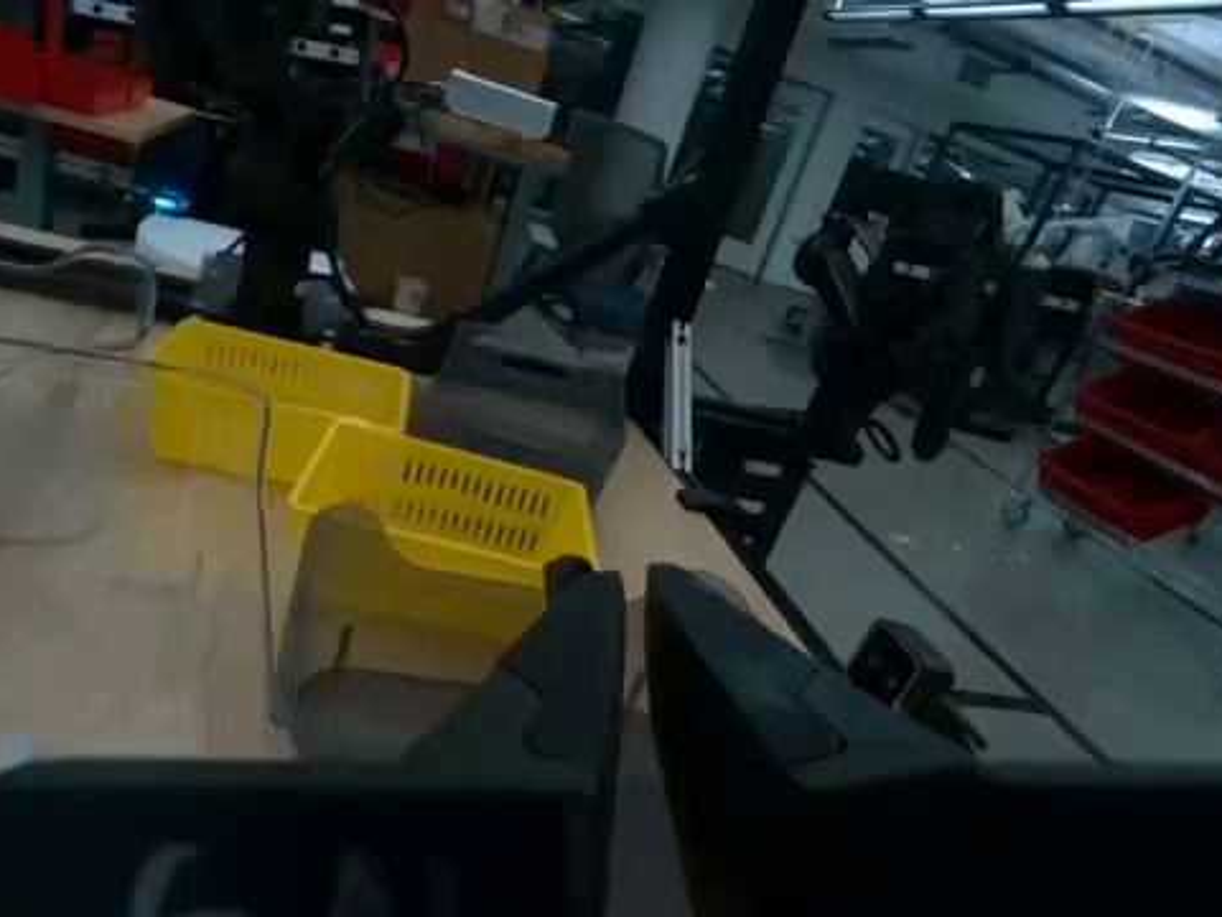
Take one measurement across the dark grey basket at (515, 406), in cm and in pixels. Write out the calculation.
True span ≈ 18.0 cm
Opposite edges: (436, 375), (626, 441)
Span in pixels = sqrt((626 - 436)^2 + (441 - 375)^2) = 201 px
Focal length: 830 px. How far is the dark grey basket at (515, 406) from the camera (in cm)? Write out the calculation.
Depth = focal length * true span / span in pixels = 830 * 18.0 / 201 = 74.3 cm
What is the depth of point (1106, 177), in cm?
350.2
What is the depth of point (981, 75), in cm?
398.2
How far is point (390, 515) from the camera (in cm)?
50.8
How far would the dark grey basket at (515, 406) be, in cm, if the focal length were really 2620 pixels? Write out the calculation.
Depth = focal length * true span / span in pixels = 2620 * 18.0 / 201 = 234.6 cm
